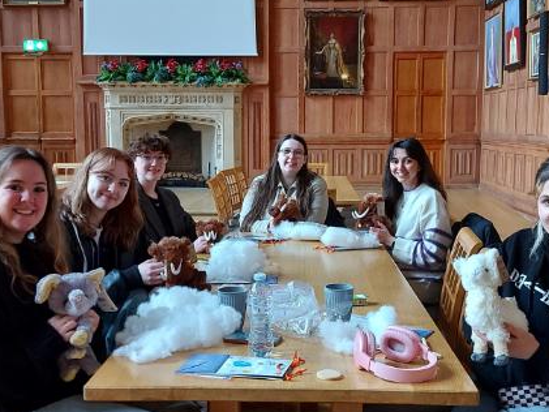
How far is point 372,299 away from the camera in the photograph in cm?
224

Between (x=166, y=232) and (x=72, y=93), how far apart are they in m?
8.18

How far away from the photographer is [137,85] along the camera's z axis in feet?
34.0

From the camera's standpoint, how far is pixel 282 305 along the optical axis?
2013 mm

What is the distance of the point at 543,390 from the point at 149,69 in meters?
9.33

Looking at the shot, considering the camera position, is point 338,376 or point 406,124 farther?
point 406,124

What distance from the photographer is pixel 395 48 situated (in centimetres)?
1056

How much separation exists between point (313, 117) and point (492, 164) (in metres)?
2.78

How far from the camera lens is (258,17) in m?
10.5

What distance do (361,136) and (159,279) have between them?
345 inches

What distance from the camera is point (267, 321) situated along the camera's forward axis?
1.84 metres

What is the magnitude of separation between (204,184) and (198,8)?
8.96 ft

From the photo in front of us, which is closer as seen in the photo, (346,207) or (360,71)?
(346,207)

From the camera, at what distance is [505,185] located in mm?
9401

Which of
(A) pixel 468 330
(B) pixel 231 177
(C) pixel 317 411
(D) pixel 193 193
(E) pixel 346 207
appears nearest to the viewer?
(A) pixel 468 330

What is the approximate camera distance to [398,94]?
10688 millimetres

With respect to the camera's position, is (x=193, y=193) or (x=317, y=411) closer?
(x=317, y=411)

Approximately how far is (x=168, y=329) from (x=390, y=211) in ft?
6.73

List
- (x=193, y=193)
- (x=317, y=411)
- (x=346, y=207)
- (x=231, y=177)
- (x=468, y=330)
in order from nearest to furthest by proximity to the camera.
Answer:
1. (x=468, y=330)
2. (x=317, y=411)
3. (x=346, y=207)
4. (x=231, y=177)
5. (x=193, y=193)

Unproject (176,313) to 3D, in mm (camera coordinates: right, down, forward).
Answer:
(-264, 291, 1868)

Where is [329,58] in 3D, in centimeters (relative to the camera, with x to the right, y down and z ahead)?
(84, -227, 1059)

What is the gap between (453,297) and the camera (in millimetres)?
2354

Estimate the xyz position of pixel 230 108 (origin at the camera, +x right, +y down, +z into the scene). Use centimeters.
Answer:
(-67, -147, 1046)
